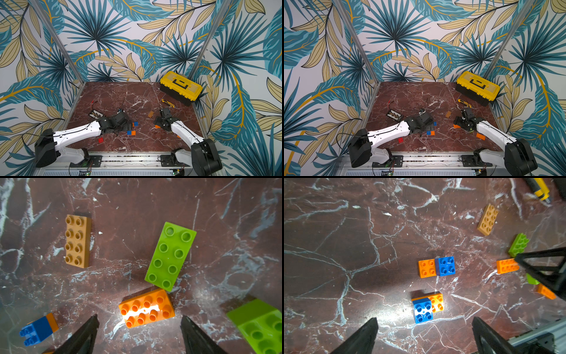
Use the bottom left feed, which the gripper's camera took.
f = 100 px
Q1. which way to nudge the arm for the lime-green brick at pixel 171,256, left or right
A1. Right, that's it.

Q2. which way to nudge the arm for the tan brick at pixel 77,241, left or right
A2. Left, that's it.

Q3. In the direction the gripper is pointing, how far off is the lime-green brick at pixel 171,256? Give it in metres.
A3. About 0.033 metres.

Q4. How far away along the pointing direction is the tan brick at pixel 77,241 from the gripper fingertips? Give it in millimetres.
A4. 69 millimetres along the approach axis.

